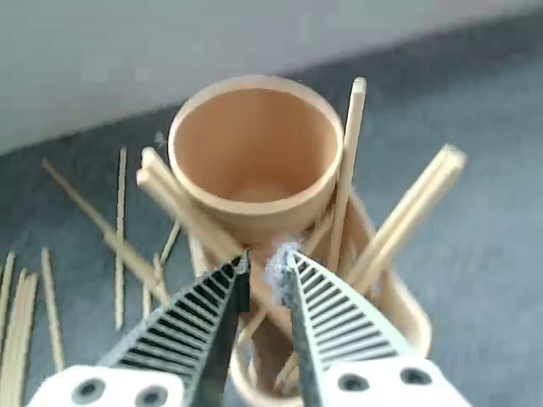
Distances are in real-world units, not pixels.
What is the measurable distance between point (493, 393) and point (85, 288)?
0.319 m

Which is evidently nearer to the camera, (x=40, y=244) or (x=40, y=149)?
(x=40, y=244)

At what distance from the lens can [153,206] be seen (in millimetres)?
362

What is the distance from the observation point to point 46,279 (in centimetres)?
32.4

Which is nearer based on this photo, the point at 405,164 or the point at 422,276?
the point at 422,276

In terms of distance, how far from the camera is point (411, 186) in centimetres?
36.7

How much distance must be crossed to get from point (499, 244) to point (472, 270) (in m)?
0.037

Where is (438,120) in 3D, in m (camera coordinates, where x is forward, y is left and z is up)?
(0.416, -0.180, 0.088)

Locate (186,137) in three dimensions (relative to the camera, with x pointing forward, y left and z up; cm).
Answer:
(16.9, 3.8, 2.9)

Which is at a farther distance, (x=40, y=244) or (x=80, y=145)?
(x=80, y=145)

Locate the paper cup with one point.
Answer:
[254, 152]

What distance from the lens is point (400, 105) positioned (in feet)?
1.414

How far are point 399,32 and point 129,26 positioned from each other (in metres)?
0.324

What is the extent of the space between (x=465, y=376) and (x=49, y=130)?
0.441m

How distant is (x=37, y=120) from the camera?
38.9 cm

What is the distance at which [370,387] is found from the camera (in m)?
0.073

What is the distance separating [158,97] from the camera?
0.423m

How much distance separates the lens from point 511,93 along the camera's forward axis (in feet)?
1.440
